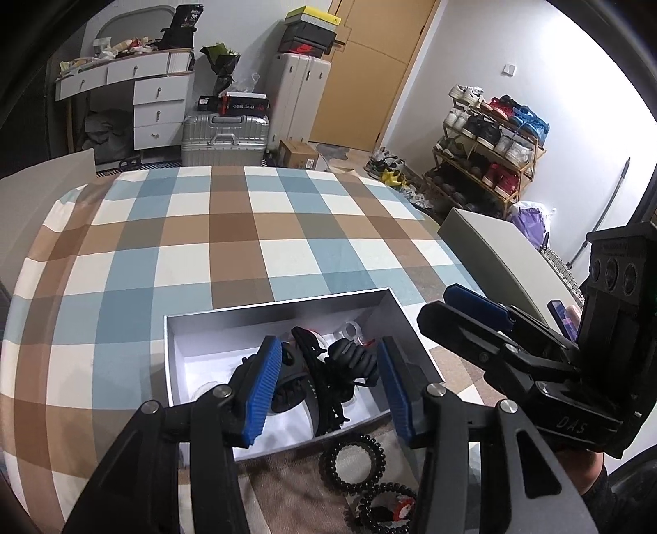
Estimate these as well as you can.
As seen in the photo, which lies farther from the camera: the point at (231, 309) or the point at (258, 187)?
The point at (258, 187)
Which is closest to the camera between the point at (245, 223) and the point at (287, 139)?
The point at (245, 223)
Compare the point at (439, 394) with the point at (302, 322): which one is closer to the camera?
The point at (439, 394)
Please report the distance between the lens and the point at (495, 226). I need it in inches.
About 20.3 inches
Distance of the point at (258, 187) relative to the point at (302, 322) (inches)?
About 11.3 inches
